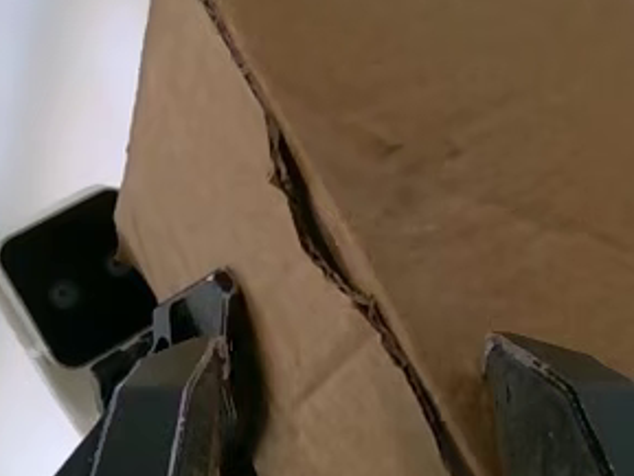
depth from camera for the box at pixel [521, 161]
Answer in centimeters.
~12.0cm

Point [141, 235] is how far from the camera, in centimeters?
~19.0cm

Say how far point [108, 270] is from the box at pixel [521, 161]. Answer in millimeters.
~144mm

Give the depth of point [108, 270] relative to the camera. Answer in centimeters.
~23.4cm

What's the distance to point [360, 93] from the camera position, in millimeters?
~118mm

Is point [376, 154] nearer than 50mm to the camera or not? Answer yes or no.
no

